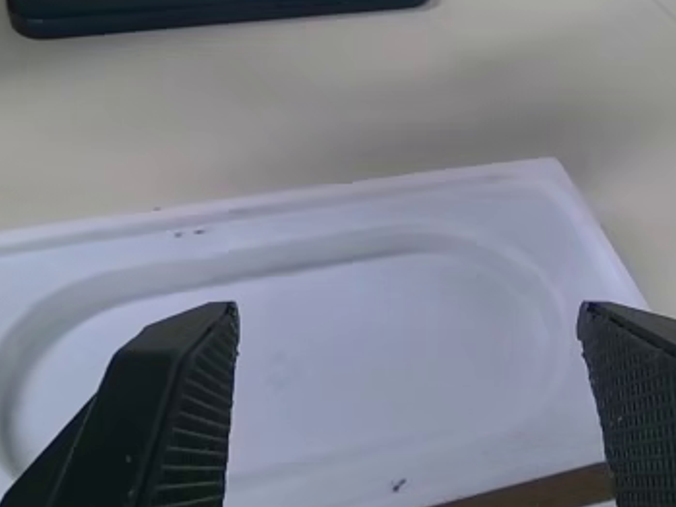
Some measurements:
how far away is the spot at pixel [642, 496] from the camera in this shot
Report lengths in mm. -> 80mm
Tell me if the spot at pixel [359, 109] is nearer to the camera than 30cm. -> Yes
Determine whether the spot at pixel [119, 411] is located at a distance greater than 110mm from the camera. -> No
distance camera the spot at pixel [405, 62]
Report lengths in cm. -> 27.2cm
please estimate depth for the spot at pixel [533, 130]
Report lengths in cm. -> 24.6cm
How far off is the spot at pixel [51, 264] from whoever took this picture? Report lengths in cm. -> 17.7cm
